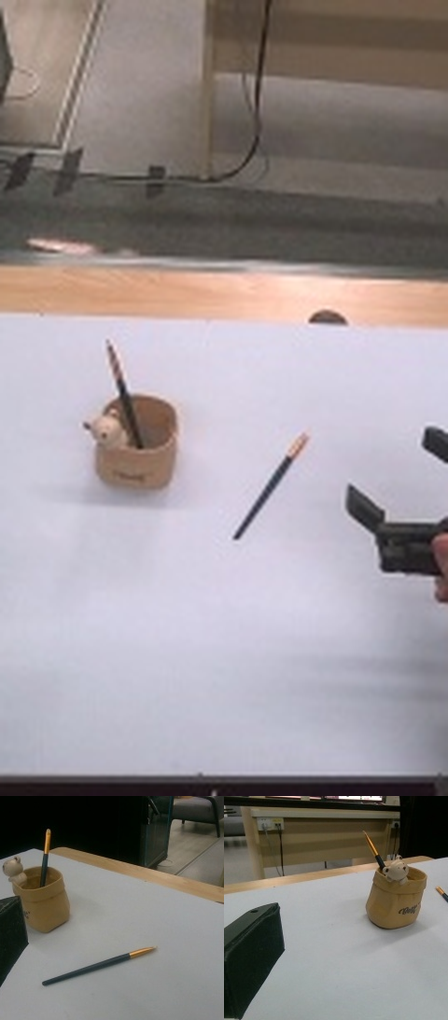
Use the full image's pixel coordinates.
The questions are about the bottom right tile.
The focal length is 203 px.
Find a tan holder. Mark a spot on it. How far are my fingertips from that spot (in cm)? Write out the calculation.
Where the fingertips would meet: pixel (379, 911), depth ≈ 11.2 cm
Tan holder: pixel (395, 904), depth ≈ 28.1 cm
Ahead = object depth - fingertip depth = 28.1 - 11.2 = 16.9 cm
Right of the fingertips ≈ 3.7 cm
Down from the fingertips ≈ -0.7 cm
Distance = √(ahead² + right² + down²) = √(16.9² + 3.7² + (-0.7)²) = 17.3 cm
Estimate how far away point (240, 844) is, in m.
3.387
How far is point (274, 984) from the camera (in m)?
0.205
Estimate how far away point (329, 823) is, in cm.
160.8
